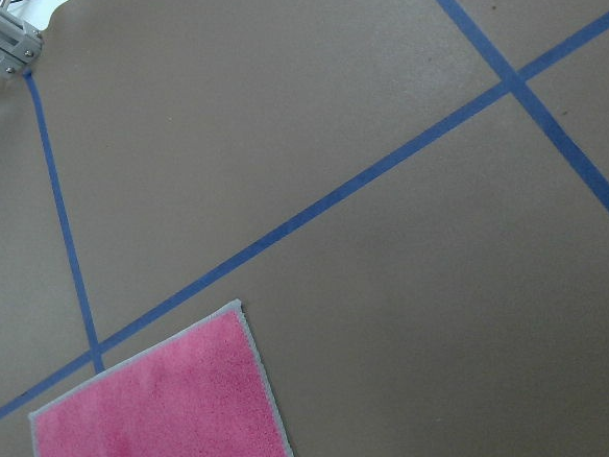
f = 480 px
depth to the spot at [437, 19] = 36 centimeters
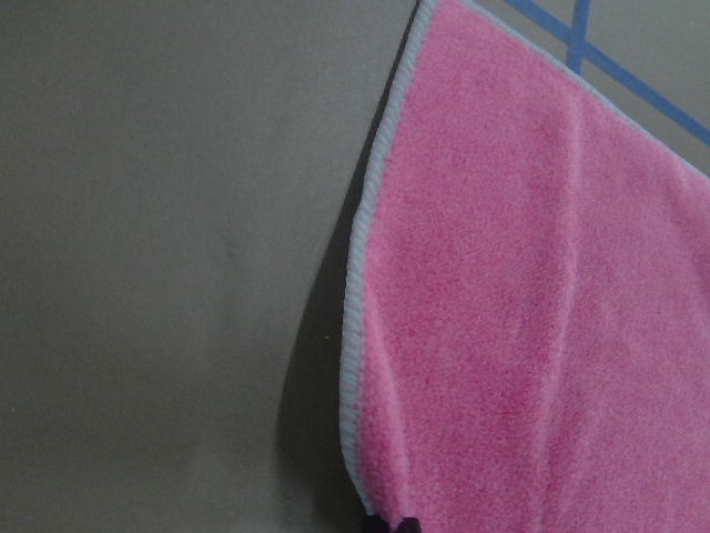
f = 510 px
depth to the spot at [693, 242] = 27 centimeters
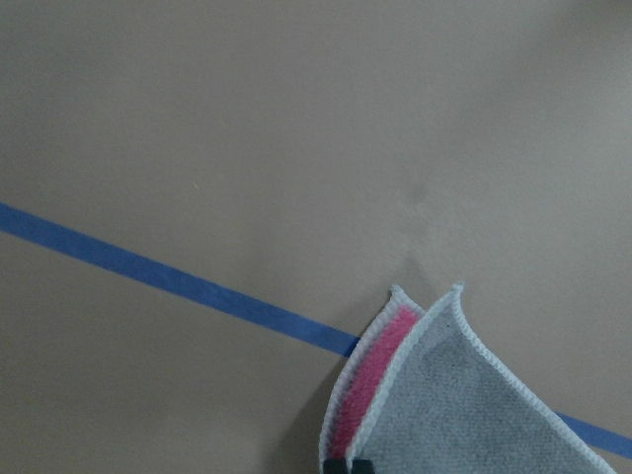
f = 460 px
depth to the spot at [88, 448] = 17 centimeters
